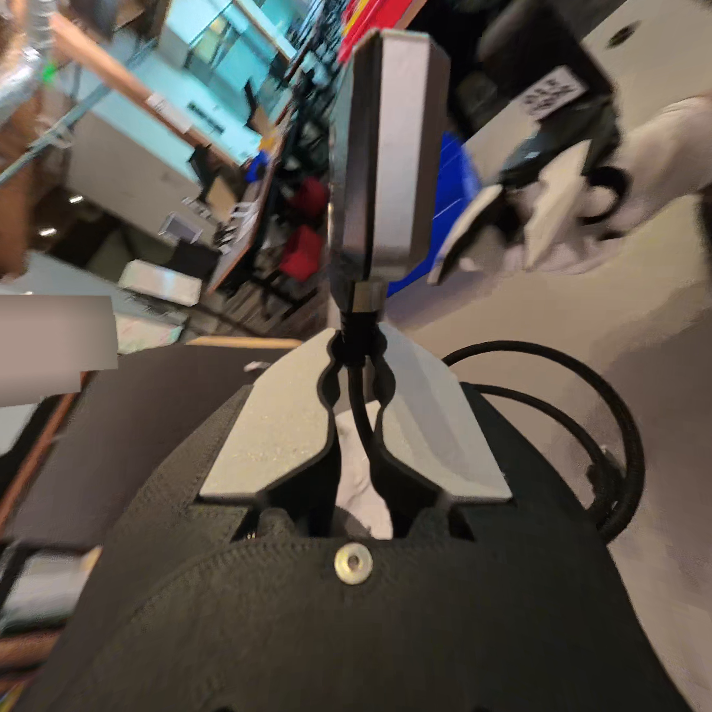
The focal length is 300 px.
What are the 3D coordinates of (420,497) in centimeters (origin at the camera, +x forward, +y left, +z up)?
(6.5, -1.4, -3.1)

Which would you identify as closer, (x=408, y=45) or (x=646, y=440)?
(x=408, y=45)

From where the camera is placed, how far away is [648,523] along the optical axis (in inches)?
10.27

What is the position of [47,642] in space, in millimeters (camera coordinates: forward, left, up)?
(1610, 1664, -1542)

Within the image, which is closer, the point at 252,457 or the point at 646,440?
the point at 252,457

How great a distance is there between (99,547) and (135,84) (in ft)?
16.170

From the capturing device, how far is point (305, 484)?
6.8 centimetres

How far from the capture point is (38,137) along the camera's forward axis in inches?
154.00

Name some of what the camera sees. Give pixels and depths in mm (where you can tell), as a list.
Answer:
- flat grey metal switch (381, 153): 67 mm
- black braided hdmi cable (361, 401)

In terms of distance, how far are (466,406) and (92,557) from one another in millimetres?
493

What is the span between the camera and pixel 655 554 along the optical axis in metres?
0.251

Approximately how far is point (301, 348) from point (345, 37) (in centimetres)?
202.5

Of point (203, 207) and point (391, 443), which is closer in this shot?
point (391, 443)

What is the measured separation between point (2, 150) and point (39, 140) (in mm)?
474

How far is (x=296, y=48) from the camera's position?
188.77 inches

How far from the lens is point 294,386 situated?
0.302 ft

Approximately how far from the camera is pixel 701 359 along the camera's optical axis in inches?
10.83

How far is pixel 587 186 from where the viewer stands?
18.6 centimetres
